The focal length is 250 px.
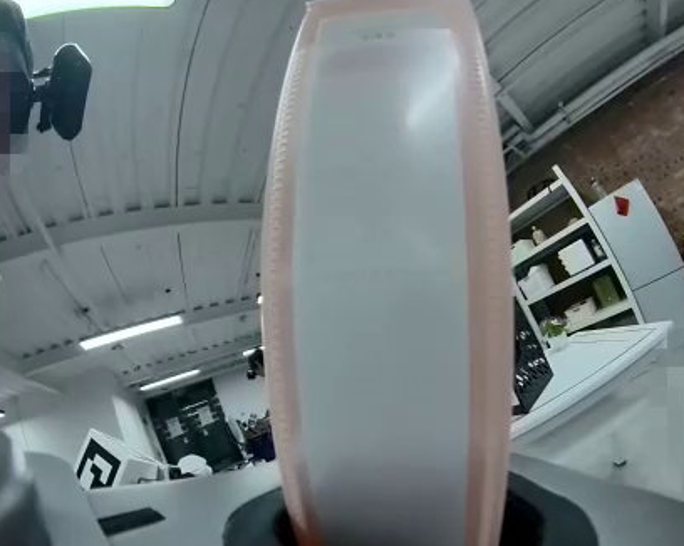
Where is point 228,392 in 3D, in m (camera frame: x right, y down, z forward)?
(-2.804, 2.687, 5.601)

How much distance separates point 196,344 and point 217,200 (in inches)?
146.33

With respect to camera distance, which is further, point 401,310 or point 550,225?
point 550,225

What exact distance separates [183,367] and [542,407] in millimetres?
6095

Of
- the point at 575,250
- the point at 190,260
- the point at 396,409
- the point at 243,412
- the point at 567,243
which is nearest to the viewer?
the point at 396,409

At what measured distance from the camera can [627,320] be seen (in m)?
1.55

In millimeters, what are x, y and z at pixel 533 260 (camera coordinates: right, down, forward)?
(2124, -225, 2339)

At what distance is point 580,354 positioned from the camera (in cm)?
64.0

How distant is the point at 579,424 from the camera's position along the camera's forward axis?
0.49 metres

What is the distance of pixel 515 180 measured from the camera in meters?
2.67

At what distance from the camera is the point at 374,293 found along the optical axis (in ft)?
0.14

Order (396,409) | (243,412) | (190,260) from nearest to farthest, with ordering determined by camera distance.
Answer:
(396,409), (190,260), (243,412)

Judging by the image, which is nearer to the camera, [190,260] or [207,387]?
[190,260]

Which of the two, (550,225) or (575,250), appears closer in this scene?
(575,250)

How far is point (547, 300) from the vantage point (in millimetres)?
2355

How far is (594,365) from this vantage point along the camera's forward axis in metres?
0.48

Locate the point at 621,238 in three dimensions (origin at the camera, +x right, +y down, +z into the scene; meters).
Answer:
(2.296, -0.433, 1.348)

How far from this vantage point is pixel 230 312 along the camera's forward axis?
13.338 ft

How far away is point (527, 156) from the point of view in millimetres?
2381

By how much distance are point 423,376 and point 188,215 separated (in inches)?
102.93

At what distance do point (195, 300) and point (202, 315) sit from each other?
346 mm

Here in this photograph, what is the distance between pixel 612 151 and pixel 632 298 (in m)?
1.68

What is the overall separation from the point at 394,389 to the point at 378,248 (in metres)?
0.03
